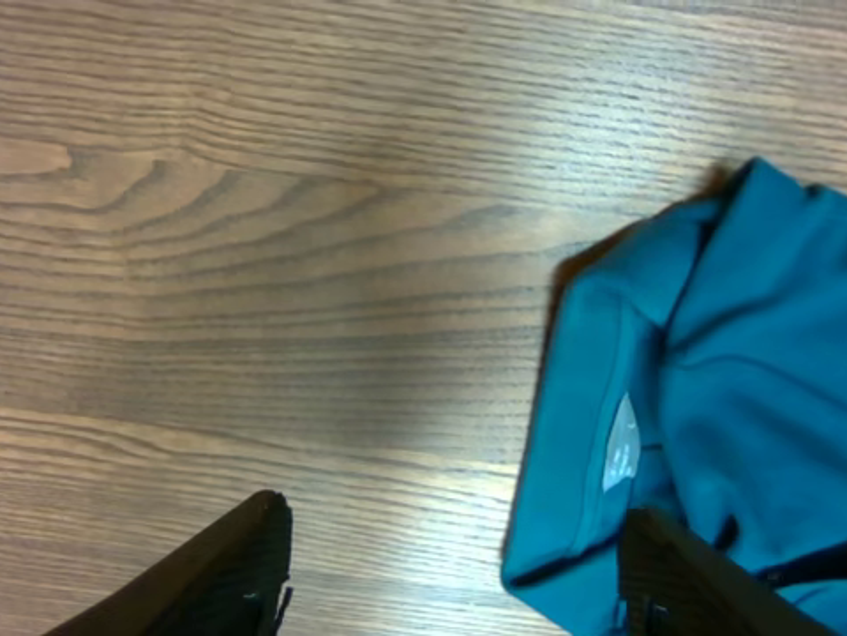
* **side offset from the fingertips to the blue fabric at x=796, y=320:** 13.2 centimetres right
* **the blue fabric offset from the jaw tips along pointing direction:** 12.9 centimetres
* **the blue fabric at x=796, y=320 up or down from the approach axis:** down
